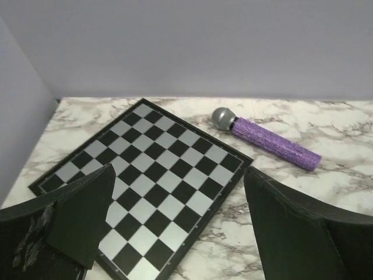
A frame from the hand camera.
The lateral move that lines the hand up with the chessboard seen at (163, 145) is 4.6 cm left.
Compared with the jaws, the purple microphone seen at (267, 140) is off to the right.
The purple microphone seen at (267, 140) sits 47.3 cm from the camera.
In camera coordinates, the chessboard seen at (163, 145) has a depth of 49.1 cm.
